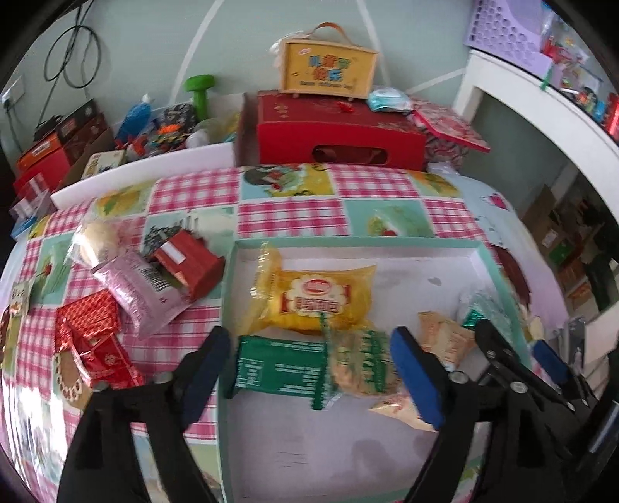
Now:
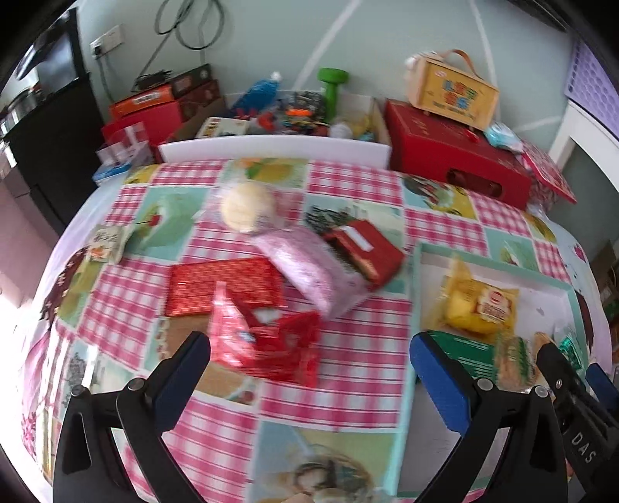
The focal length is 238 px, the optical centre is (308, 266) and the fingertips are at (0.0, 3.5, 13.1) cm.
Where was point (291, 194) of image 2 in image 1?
[135, 220]
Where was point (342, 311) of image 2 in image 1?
[161, 327]
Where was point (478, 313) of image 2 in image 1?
[290, 311]
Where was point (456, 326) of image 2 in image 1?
[280, 327]
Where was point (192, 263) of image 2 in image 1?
[68, 304]
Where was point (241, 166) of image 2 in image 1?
[101, 204]
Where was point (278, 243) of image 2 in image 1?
[107, 274]
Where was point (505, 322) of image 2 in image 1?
[340, 314]
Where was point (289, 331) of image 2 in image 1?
[107, 352]
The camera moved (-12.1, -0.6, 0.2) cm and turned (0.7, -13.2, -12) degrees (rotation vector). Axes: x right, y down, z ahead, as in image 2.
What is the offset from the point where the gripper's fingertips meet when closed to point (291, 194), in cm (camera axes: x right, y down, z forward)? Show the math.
Match in image 1: (135, 220)
Lens distortion: too large to triangulate
Estimated depth: about 28.0 cm
Right of the camera: about -2.1 cm
Down from the camera: about -8.7 cm
Offset = (right, down, depth) - fingertips = (-2.1, -8.7, 28.0) - (0.0, 3.5, 13.1) = (-2.1, -12.2, 14.9) cm
If I closed now, would that point be between the fingertips? no
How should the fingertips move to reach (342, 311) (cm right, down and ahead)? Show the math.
Match in image 1: (161, 327)
Lens distortion: too large to triangulate
Estimated depth: about 18.9 cm
Right of the camera: about 2.8 cm
Down from the camera: about 3.7 cm
Offset = (right, down, depth) - fingertips = (2.8, 3.7, 18.9) - (0.0, 3.5, 13.1) = (2.8, 0.2, 5.8) cm
If I closed now, would that point be between the fingertips? no
